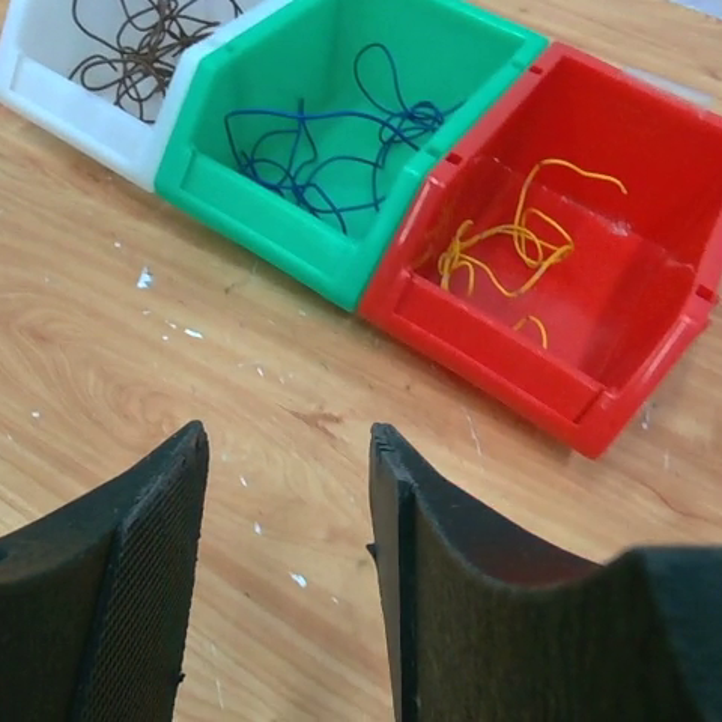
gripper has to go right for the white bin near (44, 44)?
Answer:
no
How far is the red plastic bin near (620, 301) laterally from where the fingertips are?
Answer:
16.7 cm to the right
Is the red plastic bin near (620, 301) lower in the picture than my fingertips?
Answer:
no
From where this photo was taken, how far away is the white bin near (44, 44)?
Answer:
~34.9 cm
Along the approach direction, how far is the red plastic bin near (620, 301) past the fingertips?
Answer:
~16.3 cm
